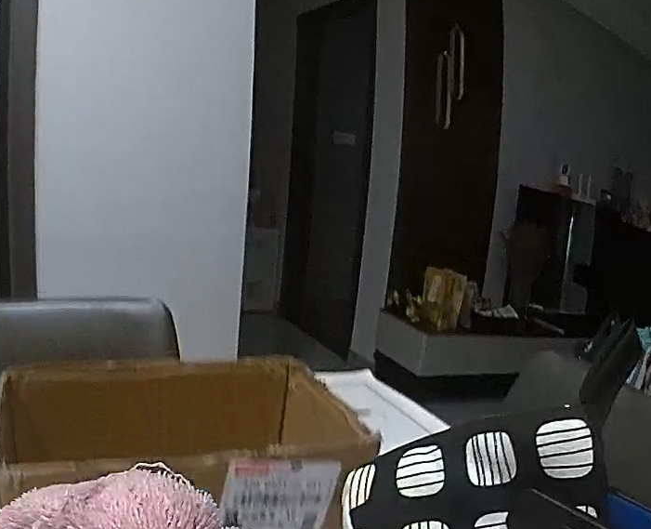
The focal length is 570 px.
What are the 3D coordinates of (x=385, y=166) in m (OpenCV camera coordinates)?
(0.318, -0.496, 2.867)

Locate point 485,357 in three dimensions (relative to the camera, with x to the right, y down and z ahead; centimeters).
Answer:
(78.9, 40.4, 270.1)

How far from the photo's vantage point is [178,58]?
1438mm

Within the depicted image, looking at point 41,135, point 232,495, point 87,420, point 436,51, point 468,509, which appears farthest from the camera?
point 436,51

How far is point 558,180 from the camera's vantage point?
10.532ft

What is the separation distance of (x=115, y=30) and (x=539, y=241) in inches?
91.33

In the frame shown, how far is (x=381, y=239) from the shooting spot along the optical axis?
2.91m

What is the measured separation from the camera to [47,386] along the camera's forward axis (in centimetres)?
37.1

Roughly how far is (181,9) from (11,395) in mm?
1333

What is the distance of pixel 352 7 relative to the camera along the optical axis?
308.0cm

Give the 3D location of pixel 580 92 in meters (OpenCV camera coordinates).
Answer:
(1.678, -1.170, 3.314)

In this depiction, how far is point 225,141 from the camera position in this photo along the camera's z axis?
1.55 meters

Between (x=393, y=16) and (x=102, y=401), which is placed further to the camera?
(x=393, y=16)

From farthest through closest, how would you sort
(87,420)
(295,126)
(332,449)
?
(295,126) → (87,420) → (332,449)

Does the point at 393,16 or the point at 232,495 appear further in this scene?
the point at 393,16

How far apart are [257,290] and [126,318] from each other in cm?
306.4

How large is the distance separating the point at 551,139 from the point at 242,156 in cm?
235.1

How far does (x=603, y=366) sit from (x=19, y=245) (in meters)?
1.45

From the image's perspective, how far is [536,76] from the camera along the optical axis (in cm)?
310.3

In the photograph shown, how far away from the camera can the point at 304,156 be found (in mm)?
3703

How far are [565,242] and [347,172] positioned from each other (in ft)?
4.44

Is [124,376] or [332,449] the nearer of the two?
[332,449]

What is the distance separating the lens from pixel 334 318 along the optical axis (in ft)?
11.01
